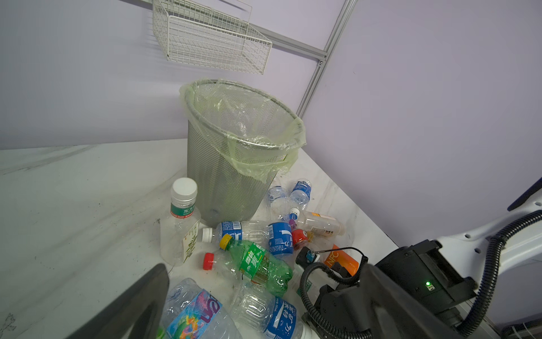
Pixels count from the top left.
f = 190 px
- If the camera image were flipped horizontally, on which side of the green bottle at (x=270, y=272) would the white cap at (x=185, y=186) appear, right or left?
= right
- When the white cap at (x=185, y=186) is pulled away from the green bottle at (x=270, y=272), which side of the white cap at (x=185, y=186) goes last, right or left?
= right
